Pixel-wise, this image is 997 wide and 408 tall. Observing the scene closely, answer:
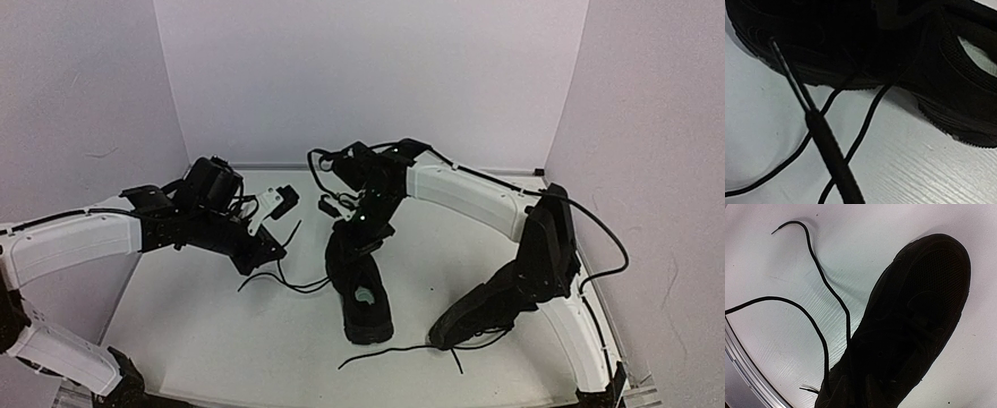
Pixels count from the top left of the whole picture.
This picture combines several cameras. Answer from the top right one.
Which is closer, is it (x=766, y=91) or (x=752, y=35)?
(x=752, y=35)

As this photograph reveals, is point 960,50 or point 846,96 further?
point 846,96

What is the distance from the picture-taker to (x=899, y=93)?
28.2 cm

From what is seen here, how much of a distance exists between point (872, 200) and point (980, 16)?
16.4cm

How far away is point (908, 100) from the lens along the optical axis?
28.2 centimetres

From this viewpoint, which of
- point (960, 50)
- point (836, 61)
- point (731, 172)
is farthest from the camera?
point (731, 172)

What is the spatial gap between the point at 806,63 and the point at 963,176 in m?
0.160

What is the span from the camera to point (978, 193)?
10.52 inches

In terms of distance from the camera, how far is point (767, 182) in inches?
10.07

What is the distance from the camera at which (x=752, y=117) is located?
0.875 ft

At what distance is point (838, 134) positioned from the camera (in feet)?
0.885

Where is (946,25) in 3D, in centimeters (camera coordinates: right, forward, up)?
(5.3, 19.5, 4.6)

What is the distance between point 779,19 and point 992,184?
223mm

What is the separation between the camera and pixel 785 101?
0.895ft

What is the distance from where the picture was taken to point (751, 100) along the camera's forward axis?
0.886 feet

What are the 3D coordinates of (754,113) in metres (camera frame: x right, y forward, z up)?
(-0.089, 0.268, -0.010)

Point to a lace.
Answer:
(858,139)

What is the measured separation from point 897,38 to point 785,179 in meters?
0.142
